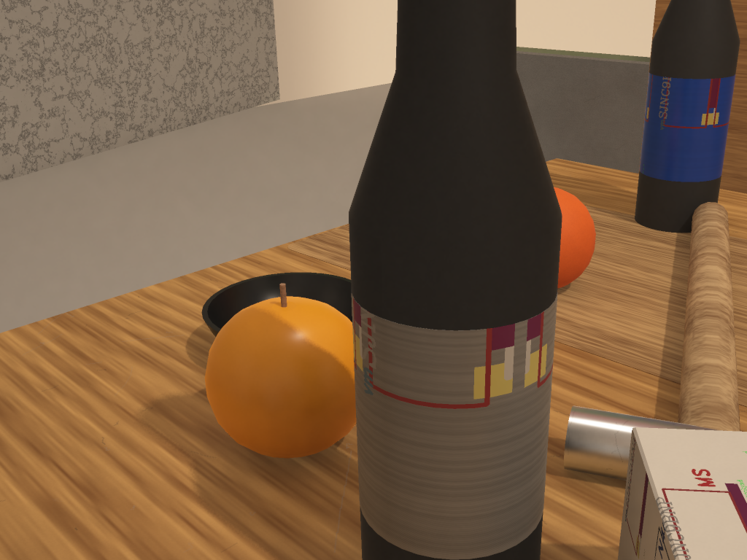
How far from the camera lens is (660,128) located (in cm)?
60.2

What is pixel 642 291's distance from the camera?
0.519 meters

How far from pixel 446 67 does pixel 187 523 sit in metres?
0.211

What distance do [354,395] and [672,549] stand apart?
16.4 centimetres

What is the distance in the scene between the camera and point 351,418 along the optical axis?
345 millimetres

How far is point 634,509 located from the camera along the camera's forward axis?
24.3 cm

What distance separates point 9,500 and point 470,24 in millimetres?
271

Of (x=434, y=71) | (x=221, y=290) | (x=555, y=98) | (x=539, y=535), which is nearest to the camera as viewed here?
(x=434, y=71)

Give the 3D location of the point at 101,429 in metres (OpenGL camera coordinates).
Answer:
(-0.129, -0.071, -0.386)

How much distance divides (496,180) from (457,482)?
0.284 ft

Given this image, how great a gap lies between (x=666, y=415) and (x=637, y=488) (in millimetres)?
157

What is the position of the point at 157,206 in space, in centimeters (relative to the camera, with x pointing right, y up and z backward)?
(-92.1, 31.3, -348.3)

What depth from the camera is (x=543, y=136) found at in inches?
70.19

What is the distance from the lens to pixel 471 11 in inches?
7.74

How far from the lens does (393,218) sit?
20.9 cm

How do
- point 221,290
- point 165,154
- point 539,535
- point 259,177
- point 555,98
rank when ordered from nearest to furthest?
point 539,535 → point 221,290 → point 555,98 → point 259,177 → point 165,154

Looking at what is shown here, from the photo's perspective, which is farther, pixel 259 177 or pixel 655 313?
pixel 259 177

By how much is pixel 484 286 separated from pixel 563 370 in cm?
23.5

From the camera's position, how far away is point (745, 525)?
0.672ft

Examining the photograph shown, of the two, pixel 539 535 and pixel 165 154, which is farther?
pixel 165 154

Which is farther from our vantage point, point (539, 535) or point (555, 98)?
point (555, 98)

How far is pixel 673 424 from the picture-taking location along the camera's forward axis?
329mm

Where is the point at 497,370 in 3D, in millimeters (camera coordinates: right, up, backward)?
(33, -24, -218)
